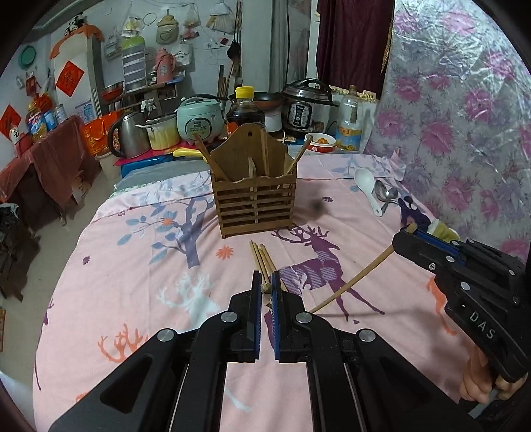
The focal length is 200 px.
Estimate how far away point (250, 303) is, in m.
0.091
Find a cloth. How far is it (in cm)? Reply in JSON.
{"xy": [132, 266], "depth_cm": 32.0}
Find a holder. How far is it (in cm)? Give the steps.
Location: (255, 195)
Opposite edges: (212, 184), (296, 171)
Apparent span = √((296 - 212)² + (184 - 171)²) = 85 px
Physical span ≈ 14.2 cm
Distance = focal length · physical span / apparent span = 200 · 14.2 / 85 = 33.4 cm
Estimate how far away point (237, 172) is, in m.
0.372
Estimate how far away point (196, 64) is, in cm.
160.0
